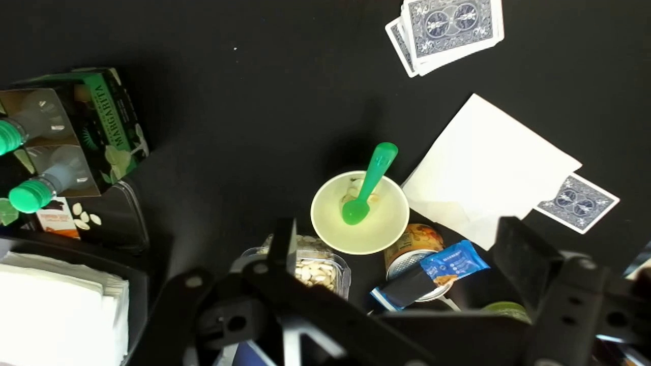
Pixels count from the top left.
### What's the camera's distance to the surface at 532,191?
Its depth is about 48.2cm.

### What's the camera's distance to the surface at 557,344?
Its depth is about 7.4cm.

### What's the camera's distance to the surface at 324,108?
Its depth is about 44.3cm.

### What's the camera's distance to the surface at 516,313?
Its depth is about 54.8cm.

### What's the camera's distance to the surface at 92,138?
Its depth is about 37.5cm.

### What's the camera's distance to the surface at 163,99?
Its depth is about 44.8cm.

